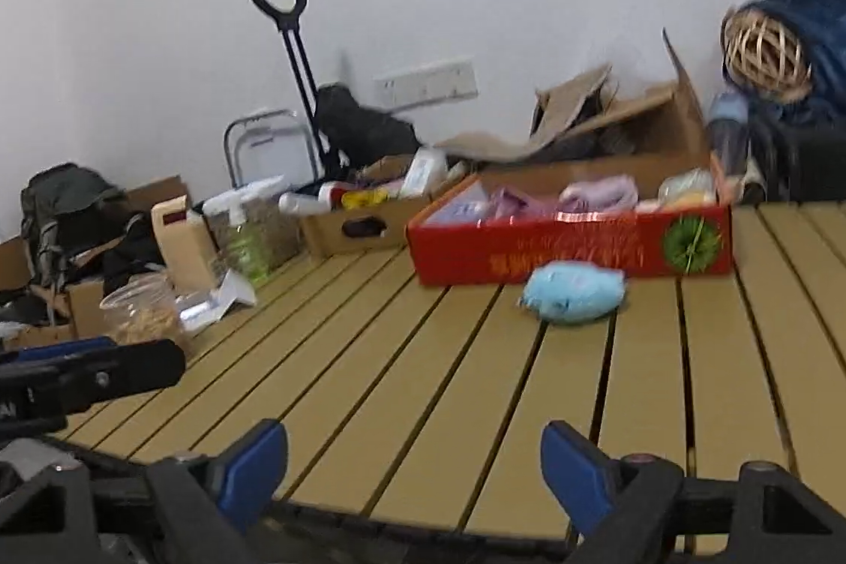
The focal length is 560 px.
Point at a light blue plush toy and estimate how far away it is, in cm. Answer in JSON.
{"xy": [562, 289], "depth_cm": 45.4}
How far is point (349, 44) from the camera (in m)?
1.29
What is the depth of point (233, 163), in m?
1.55
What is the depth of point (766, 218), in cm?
55.7
